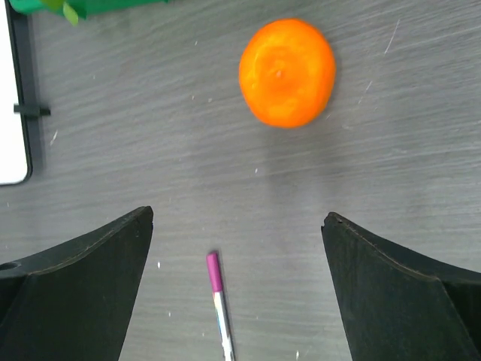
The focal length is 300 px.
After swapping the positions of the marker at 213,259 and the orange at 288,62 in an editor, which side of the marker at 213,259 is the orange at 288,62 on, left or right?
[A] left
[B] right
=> [A]
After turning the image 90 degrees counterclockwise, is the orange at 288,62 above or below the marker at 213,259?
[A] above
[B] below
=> [A]
